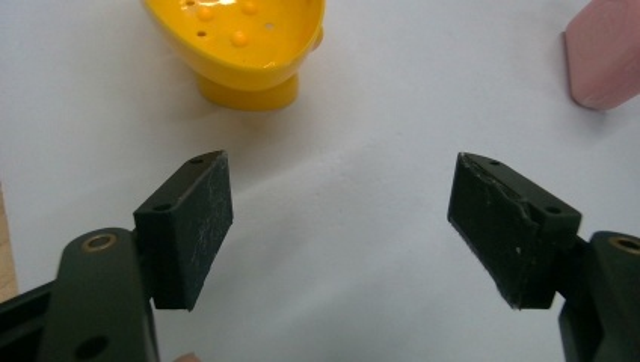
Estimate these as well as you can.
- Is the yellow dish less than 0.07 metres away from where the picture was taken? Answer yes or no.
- No
